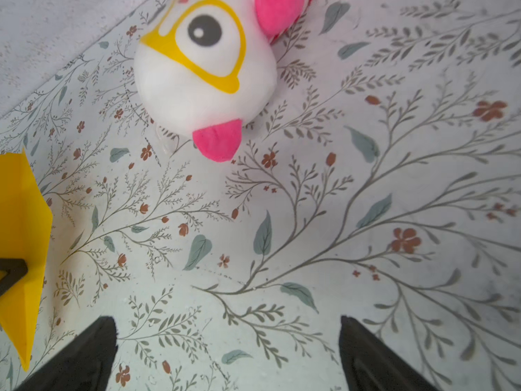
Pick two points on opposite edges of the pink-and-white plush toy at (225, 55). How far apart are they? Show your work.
Actual size ≈ 9.0 cm
Endpoints: (161, 16), (275, 87)
Apparent size = √((275 − 161)² + (87 − 16)²) = 134 px
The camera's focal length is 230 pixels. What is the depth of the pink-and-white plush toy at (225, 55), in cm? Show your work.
Distance = focal length × actual size / apparent size = 230 × 9.0 / 134 = 15.4 cm
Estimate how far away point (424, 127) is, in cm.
15.5
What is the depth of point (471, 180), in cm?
13.9
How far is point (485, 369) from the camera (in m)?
0.119
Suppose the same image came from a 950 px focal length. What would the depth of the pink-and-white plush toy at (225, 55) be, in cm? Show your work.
Distance = focal length × actual size / apparent size = 950 × 9.0 / 134 = 63.8 cm
